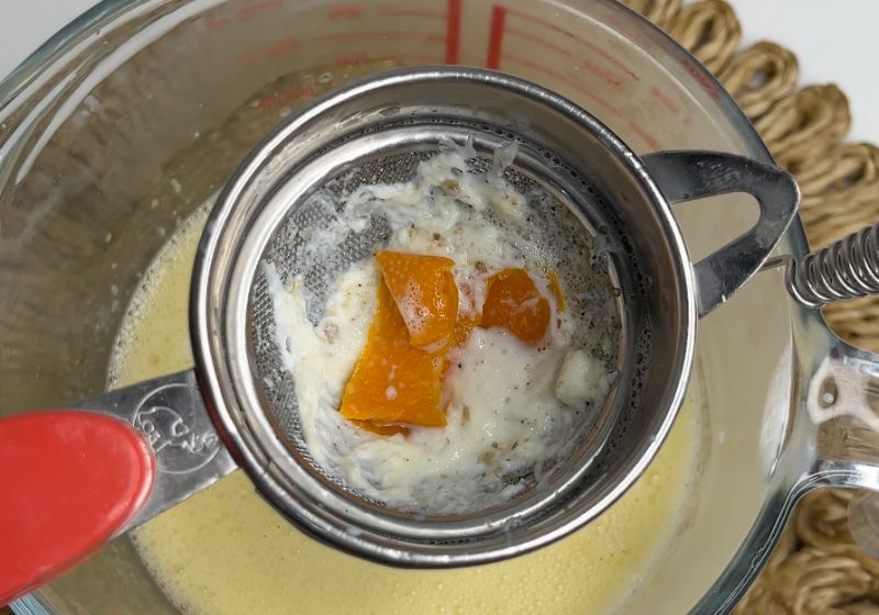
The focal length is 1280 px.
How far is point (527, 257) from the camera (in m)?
0.232
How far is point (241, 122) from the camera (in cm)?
25.4
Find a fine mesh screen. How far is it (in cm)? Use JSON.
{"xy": [545, 232], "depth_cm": 23.0}
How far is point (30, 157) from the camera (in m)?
0.232
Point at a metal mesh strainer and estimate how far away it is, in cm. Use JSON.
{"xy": [566, 235], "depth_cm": 22.8}
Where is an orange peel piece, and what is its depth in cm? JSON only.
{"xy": [395, 375], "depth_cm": 22.5}
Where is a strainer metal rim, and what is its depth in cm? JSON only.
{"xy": [230, 392], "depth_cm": 20.0}
